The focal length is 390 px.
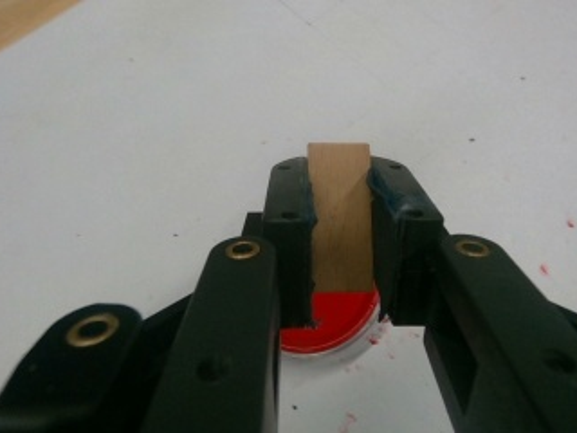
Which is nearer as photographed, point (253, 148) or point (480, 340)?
point (480, 340)

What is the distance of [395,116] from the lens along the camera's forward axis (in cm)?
23.3

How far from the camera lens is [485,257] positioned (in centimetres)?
7.4

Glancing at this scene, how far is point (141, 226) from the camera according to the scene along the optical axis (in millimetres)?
237

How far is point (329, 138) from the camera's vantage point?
0.236 m

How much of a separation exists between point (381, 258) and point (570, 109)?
199mm

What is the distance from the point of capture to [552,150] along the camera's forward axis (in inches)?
8.16

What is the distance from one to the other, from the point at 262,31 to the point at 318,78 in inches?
2.36

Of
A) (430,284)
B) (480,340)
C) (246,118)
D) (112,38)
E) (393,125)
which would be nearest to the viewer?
(480,340)

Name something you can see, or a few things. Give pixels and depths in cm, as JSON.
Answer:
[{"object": "wooden block", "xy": [341, 211], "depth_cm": 10.2}, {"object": "dish", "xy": [330, 325], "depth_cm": 18.4}]

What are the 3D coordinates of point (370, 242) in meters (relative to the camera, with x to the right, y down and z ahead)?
(0.021, 0.007, 0.101)

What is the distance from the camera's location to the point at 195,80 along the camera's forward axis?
0.270 metres

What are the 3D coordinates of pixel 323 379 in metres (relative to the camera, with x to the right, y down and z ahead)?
(0.017, 0.078, 0.187)

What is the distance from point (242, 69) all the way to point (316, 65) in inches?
1.98

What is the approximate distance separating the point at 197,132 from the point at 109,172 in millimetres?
61

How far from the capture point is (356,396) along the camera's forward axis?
182 millimetres

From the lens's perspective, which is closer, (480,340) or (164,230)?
(480,340)

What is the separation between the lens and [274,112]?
0.817 ft
